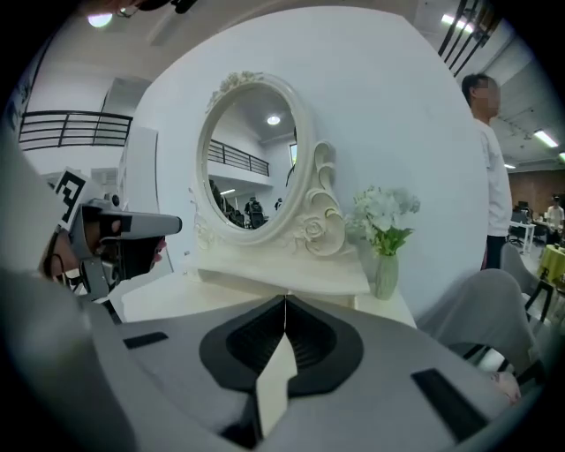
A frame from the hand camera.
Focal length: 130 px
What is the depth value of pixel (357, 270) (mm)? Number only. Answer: 291
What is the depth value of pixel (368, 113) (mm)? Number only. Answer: 268
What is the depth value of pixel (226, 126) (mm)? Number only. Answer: 461
